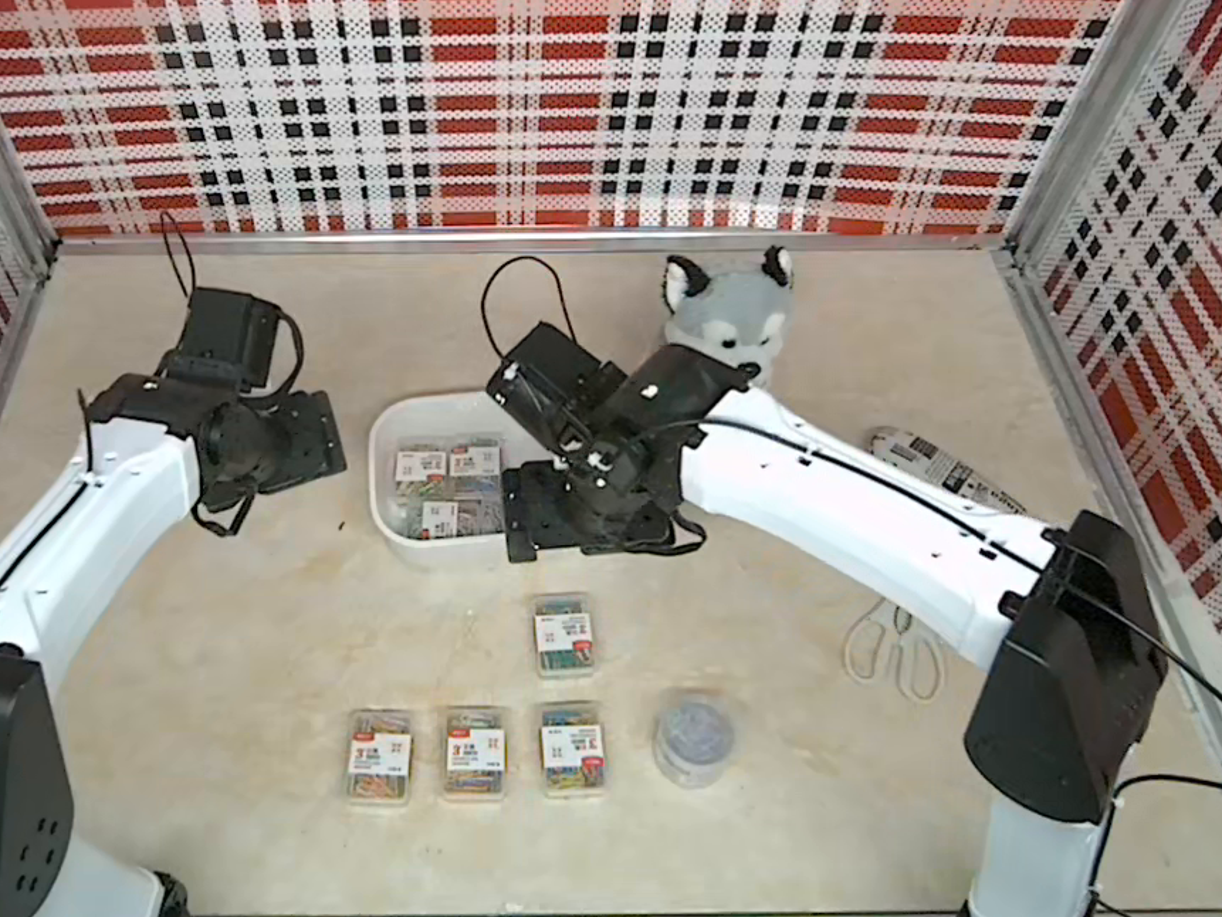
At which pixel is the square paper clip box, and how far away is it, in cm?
(572, 741), 84.4 cm
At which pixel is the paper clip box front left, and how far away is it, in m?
(476, 738), 0.846 m
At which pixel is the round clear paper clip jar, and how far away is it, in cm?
(691, 740), 84.2 cm
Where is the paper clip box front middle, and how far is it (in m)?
(383, 740), 0.848 m
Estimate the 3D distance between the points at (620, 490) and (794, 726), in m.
0.405
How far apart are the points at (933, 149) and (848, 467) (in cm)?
78.6
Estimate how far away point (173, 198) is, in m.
1.242
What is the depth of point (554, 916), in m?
0.786
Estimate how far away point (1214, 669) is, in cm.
94.9
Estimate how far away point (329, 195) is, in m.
1.267
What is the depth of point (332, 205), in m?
1.271
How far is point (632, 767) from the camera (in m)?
0.854
